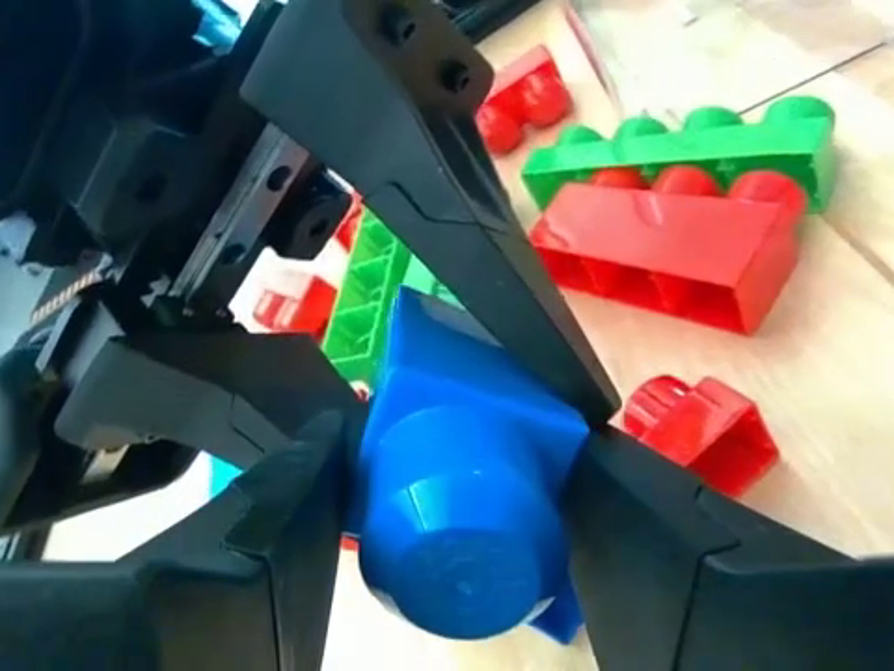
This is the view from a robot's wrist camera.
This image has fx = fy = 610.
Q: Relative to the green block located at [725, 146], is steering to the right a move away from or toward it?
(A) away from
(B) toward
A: (B)
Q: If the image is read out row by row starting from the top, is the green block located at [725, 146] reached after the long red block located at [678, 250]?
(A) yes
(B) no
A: (B)
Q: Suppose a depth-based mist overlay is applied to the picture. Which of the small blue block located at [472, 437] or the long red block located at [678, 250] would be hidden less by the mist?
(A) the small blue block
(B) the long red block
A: (A)
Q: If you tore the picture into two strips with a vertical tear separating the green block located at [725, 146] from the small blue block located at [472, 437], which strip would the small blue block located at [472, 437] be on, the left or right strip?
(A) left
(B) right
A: (A)
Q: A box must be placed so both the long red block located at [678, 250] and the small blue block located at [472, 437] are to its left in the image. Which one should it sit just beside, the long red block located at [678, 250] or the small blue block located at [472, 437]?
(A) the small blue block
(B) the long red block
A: (B)
